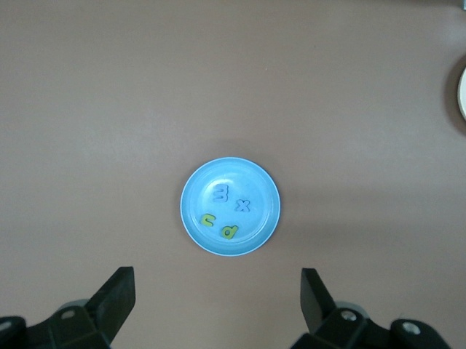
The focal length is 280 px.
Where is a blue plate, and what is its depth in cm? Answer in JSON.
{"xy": [230, 199], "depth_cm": 58.5}
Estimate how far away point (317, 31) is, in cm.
57.7
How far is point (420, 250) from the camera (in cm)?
60.0
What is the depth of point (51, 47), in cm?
57.1
